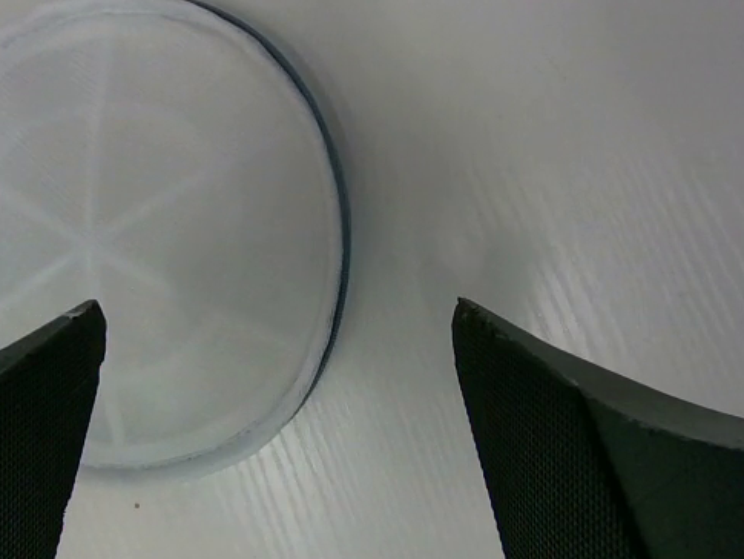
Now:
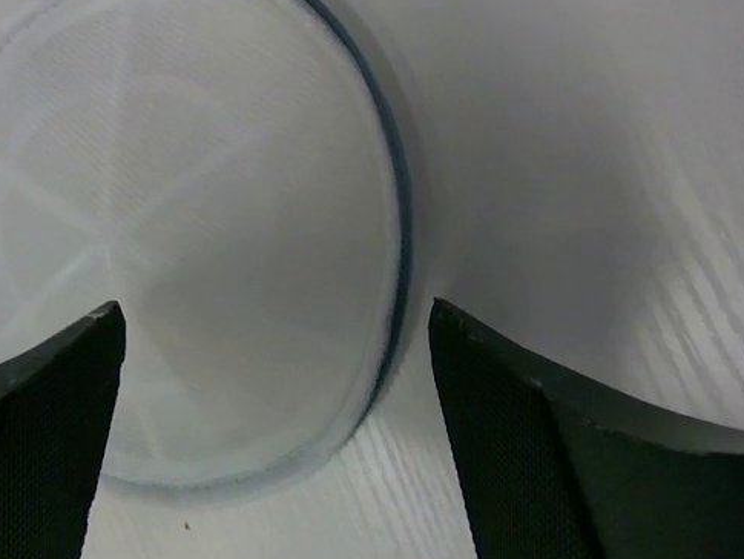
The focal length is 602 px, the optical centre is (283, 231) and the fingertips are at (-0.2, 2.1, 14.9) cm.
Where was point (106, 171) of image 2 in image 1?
[86, 184]
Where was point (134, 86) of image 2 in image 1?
[114, 111]
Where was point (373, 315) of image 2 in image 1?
[318, 314]
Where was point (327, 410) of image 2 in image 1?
[274, 395]
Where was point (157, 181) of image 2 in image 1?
[135, 196]
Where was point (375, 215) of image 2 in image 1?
[322, 233]
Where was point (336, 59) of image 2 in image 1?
[295, 104]
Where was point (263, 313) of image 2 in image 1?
[224, 312]
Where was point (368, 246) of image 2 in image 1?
[316, 257]
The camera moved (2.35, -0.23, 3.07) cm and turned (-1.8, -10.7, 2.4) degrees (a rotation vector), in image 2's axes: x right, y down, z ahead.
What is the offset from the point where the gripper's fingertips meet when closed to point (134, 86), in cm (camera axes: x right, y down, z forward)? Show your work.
Match in image 1: (114, 111)
Lens distortion: small
Without the rotation = (114, 111) rotated by (1.8, 10.7, -2.4) degrees = (225, 100)
Shift in x = 225 - 134 = 91 px
Pixels from centre = 225 - 283 = -58 px
Depth = (focal length * move right - pixels from centre * move ahead) / shift = (602 * 2.35 - (-58) * 3.07) / 91 = (1414.7 - (-178.06)) / 91 = 1592.76 / 91 = 17.5 cm
Right of the camera = (x - centre x) * depth / focal length = (134 - 283) * 17.5 / 602 = -4.3 cm
Down from the camera = (y - centre y) * depth / focal length = (86 - 231) * 17.5 / 602 = -4.2 cm
From the fingertips = (right, down, depth) - fingertips = (-4.3, -4.2, 17.5) - (-0.2, 2.1, 14.9) = (-4.1, -6.3, 2.6) cm
Would closing now pinch that exact spot? no
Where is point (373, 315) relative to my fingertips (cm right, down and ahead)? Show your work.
Match in image 1: (318, 314)
Lens distortion: small
Without the rotation = (318, 314) rotated by (1.8, 10.7, -2.4) degrees = (436, 293)
Shift in x = 436 - 373 = 63 px
Pixels from centre = 436 - 283 = 153 px
Depth = (focal length * move right - pixels from centre * move ahead) / shift = (602 * 2.35 - 153 * 3.07) / 63 = (1414.7 - 469.71) / 63 = 944.99 / 63 = 15.0 cm
Right of the camera = (x - centre x) * depth / focal length = (373 - 283) * 15.0 / 602 = 2.2 cm
Down from the camera = (y - centre y) * depth / focal length = (315 - 231) * 15.0 / 602 = 2.1 cm
From the fingertips = (right, down, depth) - fingertips = (2.2, 2.1, 15.0) - (-0.2, 2.1, 14.9) = (2.4, 0.0, 0.1) cm
Would closing now pinch that exact spot? maybe
